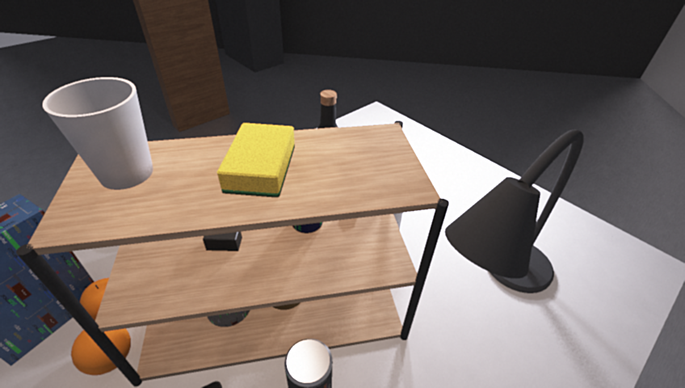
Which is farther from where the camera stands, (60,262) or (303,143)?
(60,262)

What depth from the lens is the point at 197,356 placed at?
61.7cm

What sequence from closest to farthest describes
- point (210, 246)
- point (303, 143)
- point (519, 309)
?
point (303, 143), point (210, 246), point (519, 309)

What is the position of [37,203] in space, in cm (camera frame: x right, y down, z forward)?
(-174.1, 5.3, 211.8)

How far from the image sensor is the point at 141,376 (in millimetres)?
592

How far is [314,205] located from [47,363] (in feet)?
1.83

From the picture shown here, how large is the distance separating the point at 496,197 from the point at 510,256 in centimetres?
6.6

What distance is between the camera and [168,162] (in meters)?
0.48

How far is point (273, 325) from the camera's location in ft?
2.17

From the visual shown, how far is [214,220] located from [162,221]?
2.17 inches

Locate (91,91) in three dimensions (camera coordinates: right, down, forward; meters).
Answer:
(-0.287, -0.117, 0.424)

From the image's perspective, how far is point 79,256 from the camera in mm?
773

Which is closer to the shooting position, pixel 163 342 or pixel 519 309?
pixel 163 342

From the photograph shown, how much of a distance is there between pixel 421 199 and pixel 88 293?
0.58 meters

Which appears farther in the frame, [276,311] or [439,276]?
[439,276]

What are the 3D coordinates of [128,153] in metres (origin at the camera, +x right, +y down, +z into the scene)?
(-0.240, -0.045, 0.414)

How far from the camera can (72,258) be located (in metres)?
0.63

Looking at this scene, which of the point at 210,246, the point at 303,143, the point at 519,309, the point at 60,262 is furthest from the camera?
the point at 519,309

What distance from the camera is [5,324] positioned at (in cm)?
57.3

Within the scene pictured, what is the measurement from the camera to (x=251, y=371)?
61.3cm

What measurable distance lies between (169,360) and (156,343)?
0.04 meters

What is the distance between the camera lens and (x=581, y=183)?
240.6cm

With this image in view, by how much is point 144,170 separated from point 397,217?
48.3cm
